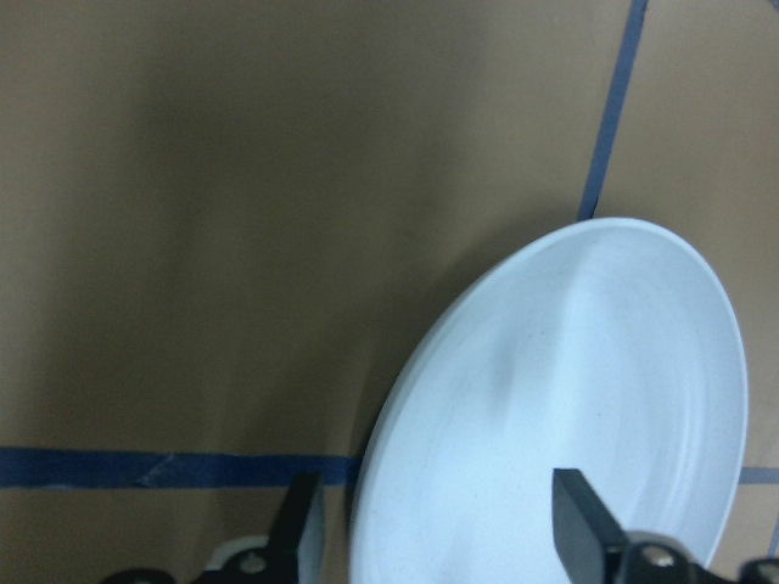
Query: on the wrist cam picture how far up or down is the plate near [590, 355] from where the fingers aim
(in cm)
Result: Up by 2.4 cm.
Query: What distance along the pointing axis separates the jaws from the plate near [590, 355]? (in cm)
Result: Around 7.4 cm.
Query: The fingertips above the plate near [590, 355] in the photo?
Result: No.
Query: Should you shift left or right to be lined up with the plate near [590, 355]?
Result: Right.
